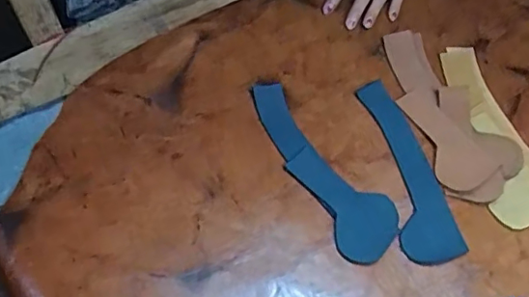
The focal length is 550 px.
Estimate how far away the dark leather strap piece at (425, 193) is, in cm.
56.2
